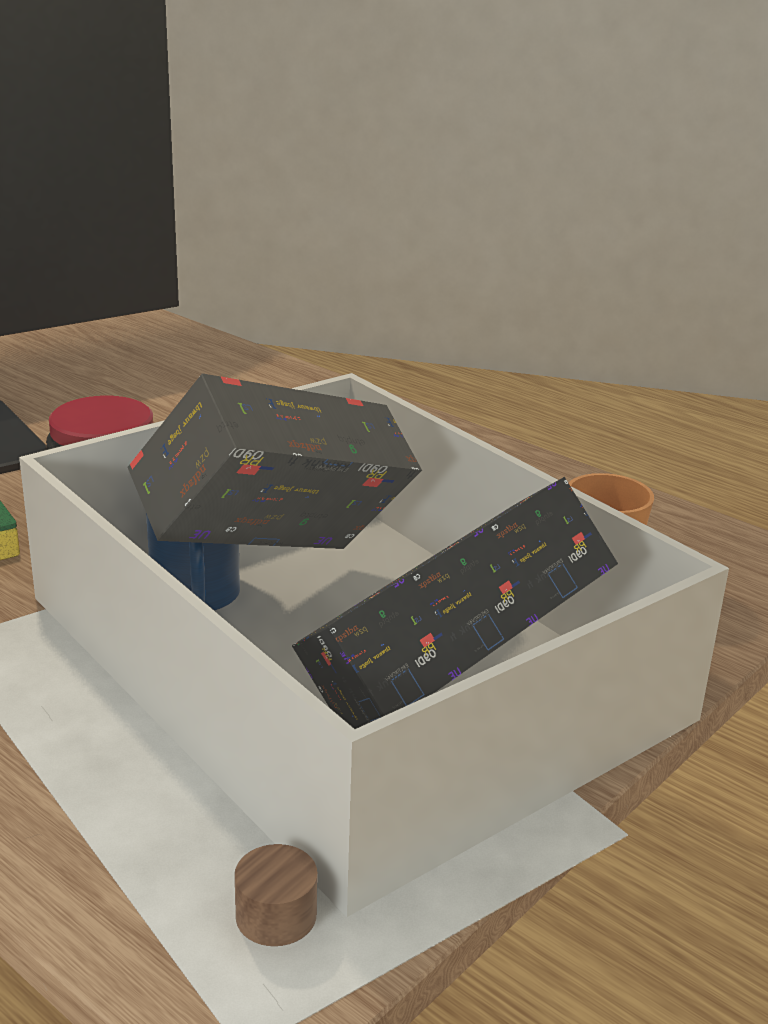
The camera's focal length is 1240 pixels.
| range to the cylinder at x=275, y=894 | 0.65 m. |
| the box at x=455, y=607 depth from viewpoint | 0.74 m. |
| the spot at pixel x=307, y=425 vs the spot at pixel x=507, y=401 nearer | The spot at pixel x=307, y=425. |
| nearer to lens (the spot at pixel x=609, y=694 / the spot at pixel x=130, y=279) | The spot at pixel x=609, y=694. |
